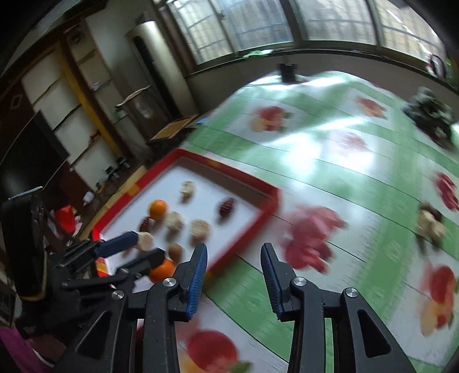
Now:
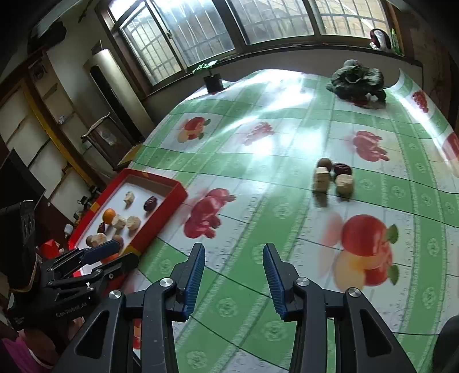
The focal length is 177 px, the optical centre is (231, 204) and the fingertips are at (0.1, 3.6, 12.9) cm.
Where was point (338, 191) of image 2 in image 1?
[433, 239]
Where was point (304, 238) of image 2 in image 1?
[407, 283]
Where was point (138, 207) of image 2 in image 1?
[205, 207]
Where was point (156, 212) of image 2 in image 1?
[249, 226]
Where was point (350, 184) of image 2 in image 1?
[442, 234]
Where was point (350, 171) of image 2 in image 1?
[440, 219]
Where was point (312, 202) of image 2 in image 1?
[415, 246]
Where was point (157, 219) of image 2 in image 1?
[246, 234]
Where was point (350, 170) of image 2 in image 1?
[440, 218]
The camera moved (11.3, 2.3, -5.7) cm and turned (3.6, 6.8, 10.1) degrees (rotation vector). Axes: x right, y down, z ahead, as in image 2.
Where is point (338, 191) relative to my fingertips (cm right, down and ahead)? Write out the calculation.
In image 1: (433, 239)
Lens distortion: too large to triangulate
Depth by eye ≈ 19.2 cm
Right of the camera ≈ 13.5 cm
Down from the camera ≈ -1.5 cm
Offset = (right, down, depth) − fingertips = (13.5, -1.5, 19.2) − (0.1, 3.6, 12.9) = (13.4, -5.1, 6.3) cm
Is that point where the fingertips would close? no
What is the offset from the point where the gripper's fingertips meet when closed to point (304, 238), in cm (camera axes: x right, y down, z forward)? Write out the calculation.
In image 1: (407, 283)
Lens distortion: too large to triangulate
Depth by eye ≈ 17.6 cm
Right of the camera ≈ 7.8 cm
Down from the camera ≈ 3.7 cm
Offset = (right, down, depth) − fingertips = (7.8, 3.7, 17.6) − (0.1, 3.6, 12.9) = (7.7, 0.1, 4.7) cm
Is that point where the fingertips would close? no
